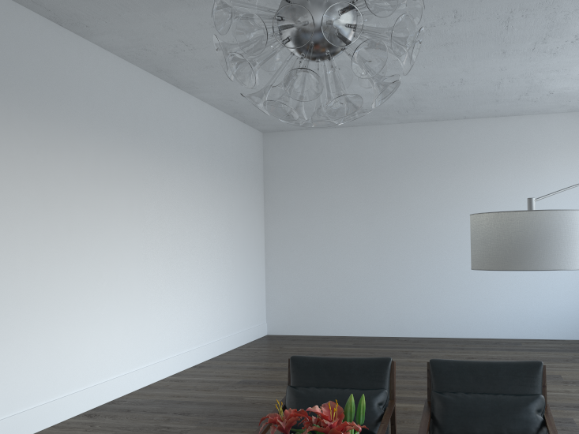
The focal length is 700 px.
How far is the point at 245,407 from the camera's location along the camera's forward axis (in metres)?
5.95

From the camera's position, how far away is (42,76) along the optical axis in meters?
5.50

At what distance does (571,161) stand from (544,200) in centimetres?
66

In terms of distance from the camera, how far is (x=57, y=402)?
18.0 feet

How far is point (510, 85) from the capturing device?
8316 mm

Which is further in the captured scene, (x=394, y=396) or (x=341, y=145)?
(x=341, y=145)

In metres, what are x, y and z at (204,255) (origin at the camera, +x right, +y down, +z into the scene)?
(-1.06, 0.48, 8.64)

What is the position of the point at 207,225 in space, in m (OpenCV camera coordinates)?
(-1.03, 0.11, 8.78)

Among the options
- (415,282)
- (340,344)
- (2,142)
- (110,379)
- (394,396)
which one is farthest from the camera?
(415,282)

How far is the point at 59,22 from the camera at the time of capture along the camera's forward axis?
5.69 meters

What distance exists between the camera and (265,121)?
1028 centimetres

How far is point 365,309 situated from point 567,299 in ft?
9.46

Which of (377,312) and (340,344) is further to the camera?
(377,312)

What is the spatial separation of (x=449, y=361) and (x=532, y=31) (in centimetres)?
352

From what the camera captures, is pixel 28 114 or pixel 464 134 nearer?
pixel 28 114

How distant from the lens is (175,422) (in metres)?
5.46

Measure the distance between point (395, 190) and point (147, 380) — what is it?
17.0 ft

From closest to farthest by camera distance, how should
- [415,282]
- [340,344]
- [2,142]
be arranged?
1. [2,142]
2. [340,344]
3. [415,282]

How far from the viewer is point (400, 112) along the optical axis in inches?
386

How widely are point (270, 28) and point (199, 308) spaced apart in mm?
6992

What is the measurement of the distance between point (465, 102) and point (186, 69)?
3.89m

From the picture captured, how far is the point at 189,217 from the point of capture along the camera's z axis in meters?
8.25

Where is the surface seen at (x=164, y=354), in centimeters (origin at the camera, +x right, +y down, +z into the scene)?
(-134, 148, 745)
